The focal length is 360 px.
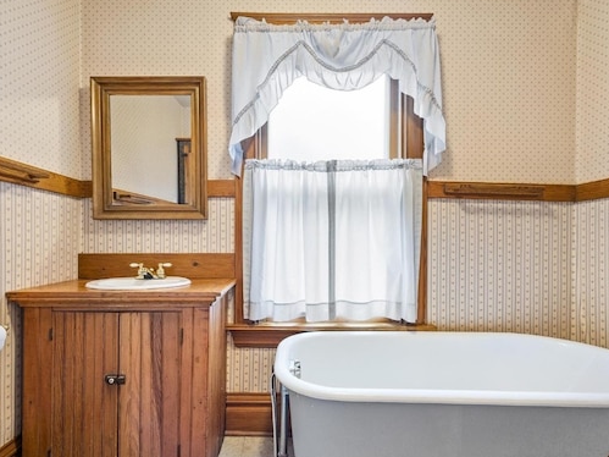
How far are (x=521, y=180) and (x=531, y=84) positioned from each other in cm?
51

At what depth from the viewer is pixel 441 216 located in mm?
1990

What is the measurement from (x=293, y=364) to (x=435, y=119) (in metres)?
1.39

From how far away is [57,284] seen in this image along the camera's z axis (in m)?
1.63

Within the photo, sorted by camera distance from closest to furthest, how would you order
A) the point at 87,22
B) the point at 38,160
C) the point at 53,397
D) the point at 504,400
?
the point at 504,400
the point at 53,397
the point at 38,160
the point at 87,22

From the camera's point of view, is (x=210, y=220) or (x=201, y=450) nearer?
(x=201, y=450)

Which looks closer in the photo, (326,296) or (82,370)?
(82,370)

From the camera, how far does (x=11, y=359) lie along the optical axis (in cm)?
136

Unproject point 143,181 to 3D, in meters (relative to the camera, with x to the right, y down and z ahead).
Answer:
(-0.86, -0.25, 1.89)

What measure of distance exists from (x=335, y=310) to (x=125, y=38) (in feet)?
5.97

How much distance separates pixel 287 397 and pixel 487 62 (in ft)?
6.47

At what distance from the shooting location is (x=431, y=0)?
1995 millimetres

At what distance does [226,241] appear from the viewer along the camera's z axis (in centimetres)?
192

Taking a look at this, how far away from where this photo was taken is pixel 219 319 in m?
1.65

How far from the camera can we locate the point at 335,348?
1.74 meters

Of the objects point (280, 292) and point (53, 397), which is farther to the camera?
point (280, 292)

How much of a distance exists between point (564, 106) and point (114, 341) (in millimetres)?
2491

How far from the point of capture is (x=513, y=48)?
2027 millimetres

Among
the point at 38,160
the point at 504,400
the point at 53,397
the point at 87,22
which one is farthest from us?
the point at 87,22

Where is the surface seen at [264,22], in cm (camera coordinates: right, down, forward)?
(-21, -106, 189)

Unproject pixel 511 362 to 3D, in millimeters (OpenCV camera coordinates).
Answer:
(986, 640, 1767)

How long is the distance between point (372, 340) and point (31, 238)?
161cm

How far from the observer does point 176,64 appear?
1.91 meters
